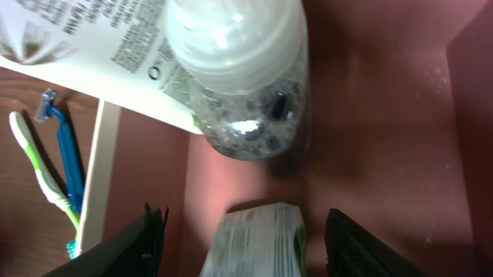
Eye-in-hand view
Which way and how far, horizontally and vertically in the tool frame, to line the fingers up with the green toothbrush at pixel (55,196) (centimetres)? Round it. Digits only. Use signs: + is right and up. -17, -7
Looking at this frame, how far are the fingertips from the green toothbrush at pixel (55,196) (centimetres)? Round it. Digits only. 21
